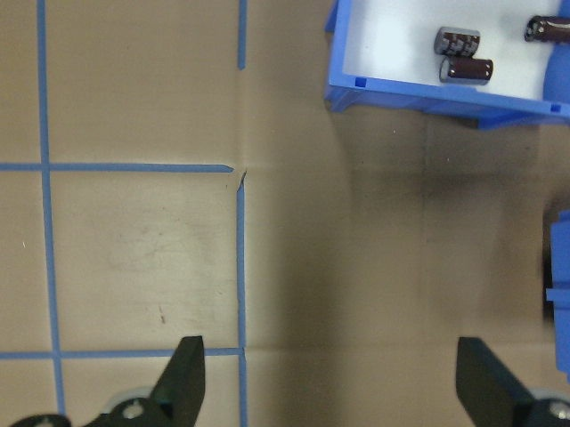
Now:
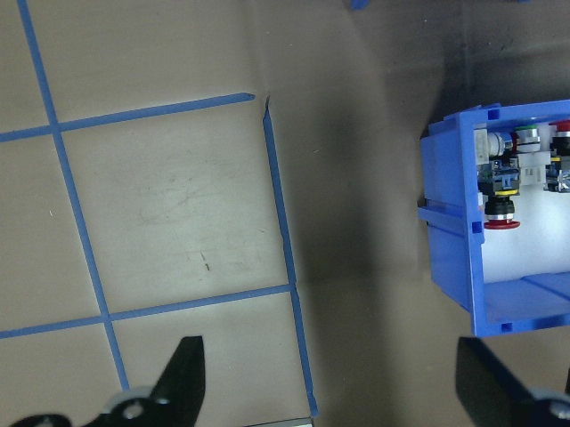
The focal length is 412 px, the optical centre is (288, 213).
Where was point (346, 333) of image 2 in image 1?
[285, 404]
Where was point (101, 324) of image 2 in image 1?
[51, 360]
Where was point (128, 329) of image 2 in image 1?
[76, 370]
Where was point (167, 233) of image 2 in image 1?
[130, 281]
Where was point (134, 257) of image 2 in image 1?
[93, 298]
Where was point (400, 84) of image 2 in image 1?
[365, 180]
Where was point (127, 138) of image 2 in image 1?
[110, 187]
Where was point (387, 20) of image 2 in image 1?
[361, 125]
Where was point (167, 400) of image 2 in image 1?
on the gripper
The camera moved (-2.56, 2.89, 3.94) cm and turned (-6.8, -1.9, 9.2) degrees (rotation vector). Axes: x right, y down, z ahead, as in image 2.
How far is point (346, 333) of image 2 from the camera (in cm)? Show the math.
In image 1: (285, 404)
Lens distortion: small
Without the rotation = (285, 404) rotated by (6.8, 1.9, -9.2) degrees = (324, 345)
Parallax in x = 324 − 346 = -22 px
Pixels from centre = 324 − 288 = 36 px
Depth = (focal length × move right − pixels from centre × move ahead) / parallax = (412 × (-2.56) − 36 × 3.94) / (-22) = (-1054.72 − 141.84) / (-22) = -1196.56 / (-22) = 54.4 cm
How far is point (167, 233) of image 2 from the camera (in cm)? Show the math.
In image 1: (130, 281)
Lens distortion: small
Without the rotation = (130, 281) rotated by (6.8, 1.9, -9.2) degrees = (156, 254)
Parallax in y = 254 − 233 = 21 px
Pixels from centre = 254 − 213 = 41 px
Depth = (focal length × move down − pixels from centre × move ahead) / parallax = (412 × 2.89 − 41 × 3.94) / 21 = (1190.68 − 161.54) / 21 = 1029.14 / 21 = 49.0 cm
